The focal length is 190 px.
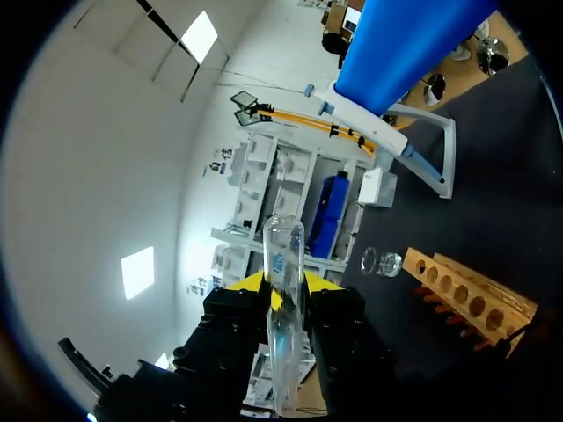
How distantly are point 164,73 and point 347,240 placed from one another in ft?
9.253

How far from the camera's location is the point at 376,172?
0.495m

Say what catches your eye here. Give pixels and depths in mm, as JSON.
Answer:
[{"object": "test tube", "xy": [285, 300], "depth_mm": 97}]

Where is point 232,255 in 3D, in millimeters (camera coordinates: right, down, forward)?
(-616, 582, 2061)

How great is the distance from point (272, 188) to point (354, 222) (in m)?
1.089

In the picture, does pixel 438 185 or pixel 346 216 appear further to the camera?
pixel 346 216

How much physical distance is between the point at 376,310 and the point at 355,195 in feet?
6.235

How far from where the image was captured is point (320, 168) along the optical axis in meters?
2.329

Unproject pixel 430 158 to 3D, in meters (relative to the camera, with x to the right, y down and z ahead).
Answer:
(0.332, -0.107, 0.319)

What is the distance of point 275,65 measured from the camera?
2.234 metres

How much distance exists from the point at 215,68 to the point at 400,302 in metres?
3.149

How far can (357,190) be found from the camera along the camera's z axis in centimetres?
214.4

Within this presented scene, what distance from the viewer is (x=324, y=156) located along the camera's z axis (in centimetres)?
228.7

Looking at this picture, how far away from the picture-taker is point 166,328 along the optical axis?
2.383 m

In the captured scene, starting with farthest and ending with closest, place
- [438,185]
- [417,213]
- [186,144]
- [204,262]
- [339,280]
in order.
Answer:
[204,262]
[186,144]
[339,280]
[417,213]
[438,185]

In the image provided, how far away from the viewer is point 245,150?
7.791 ft

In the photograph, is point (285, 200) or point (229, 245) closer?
point (285, 200)

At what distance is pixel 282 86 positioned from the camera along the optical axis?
2258 mm
